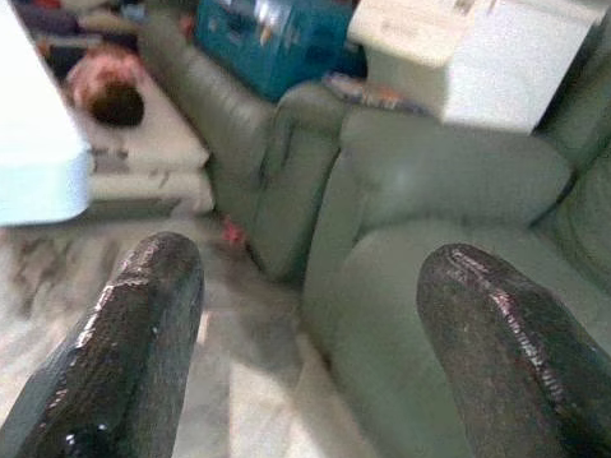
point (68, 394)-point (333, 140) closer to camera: point (68, 394)
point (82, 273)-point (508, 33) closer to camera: point (508, 33)
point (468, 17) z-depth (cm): 101.7
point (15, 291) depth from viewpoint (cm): 115.7
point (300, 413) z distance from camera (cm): 110.2
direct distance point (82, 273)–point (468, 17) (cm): 103.9
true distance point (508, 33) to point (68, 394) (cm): 118.8
